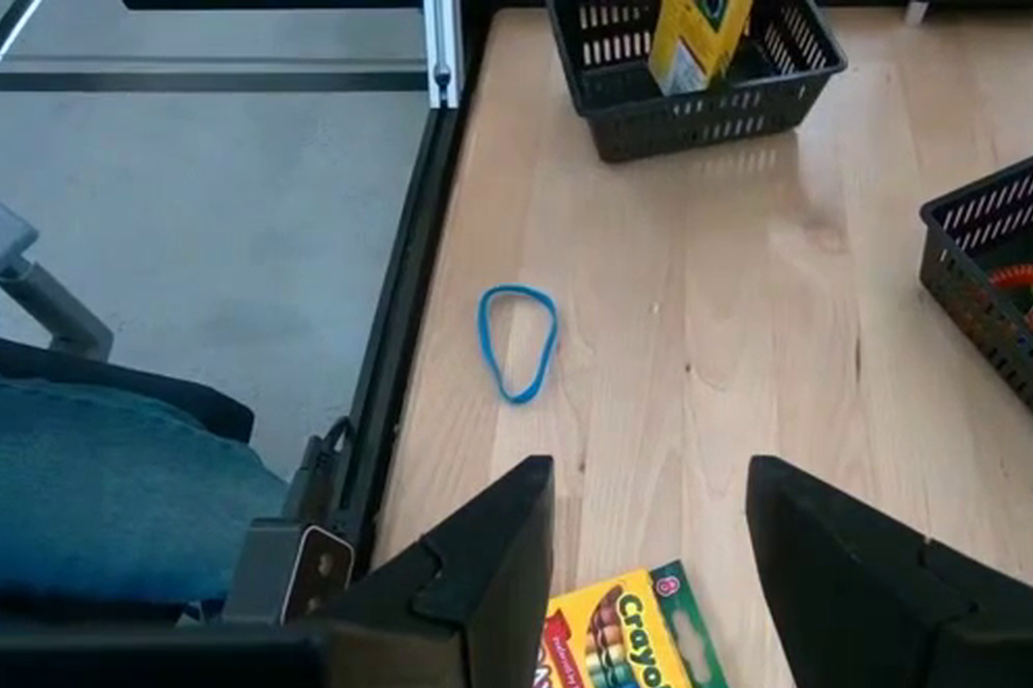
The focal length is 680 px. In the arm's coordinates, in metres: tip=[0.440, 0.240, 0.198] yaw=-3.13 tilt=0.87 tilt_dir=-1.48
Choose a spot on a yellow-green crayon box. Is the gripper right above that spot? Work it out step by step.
Yellow-green crayon box: pixel (678, 71)
Where the gripper would land: (660, 643)
Offset right in the image ≈ 0.024 m
Offset up in the image ≈ 0.322 m
Image right, in the arm's axes = (cos(yaw), sin(yaw)) = (cos(-3.13), sin(-3.13)) = (-1.000, -0.012)
Image up, in the arm's axes = (-sin(yaw), cos(yaw)) = (0.012, -1.000)
Move = offset right × image right + offset up × image up = 0.024 × (-1.000, -0.012) + 0.322 × (0.012, -1.000) = (-0.020, -0.322) m
Target = tip + move = (0.440, 0.240) + (-0.020, -0.322) = (0.420, -0.082) m
Length of the move = √((-0.020)² + (-0.322)²) = 0.323 m
Lined up (within 0.02 m)? 0.323 ≥ 0.02, so no
